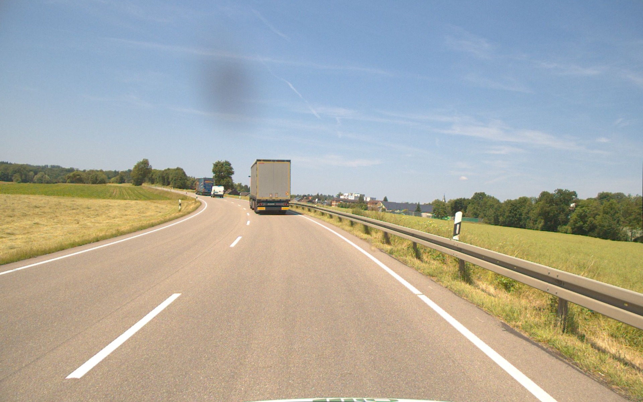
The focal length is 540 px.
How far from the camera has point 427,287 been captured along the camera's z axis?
918cm

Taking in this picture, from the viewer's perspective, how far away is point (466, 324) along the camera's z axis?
6619 mm

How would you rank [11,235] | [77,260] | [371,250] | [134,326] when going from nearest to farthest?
1. [134,326]
2. [77,260]
3. [371,250]
4. [11,235]

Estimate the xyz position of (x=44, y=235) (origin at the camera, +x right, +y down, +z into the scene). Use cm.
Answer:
(-1437, 182, 2752)

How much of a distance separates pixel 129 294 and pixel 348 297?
3.39 meters

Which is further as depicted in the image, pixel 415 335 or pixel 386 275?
pixel 386 275

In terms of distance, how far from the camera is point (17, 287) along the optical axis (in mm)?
9093

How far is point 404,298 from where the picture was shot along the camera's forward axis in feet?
26.7

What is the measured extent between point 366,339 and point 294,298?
2.47 m

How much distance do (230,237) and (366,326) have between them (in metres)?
14.4

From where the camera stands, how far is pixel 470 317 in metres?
6.94

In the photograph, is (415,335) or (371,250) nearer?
(415,335)

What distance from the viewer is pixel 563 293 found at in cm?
630

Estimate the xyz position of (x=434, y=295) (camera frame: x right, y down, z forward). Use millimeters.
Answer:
(1670, 1447, 8358)

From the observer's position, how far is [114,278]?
10.2 metres

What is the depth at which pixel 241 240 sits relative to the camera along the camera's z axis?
60.8 feet

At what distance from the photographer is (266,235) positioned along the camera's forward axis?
21.2 metres

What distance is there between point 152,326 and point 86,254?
9100 millimetres

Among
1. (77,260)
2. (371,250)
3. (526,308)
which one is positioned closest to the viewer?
(526,308)

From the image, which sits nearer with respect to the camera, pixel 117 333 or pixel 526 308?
pixel 117 333

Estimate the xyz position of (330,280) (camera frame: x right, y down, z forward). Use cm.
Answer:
(6, 144, 994)

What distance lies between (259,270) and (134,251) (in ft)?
18.4

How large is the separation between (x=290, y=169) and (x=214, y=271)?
28.6 metres
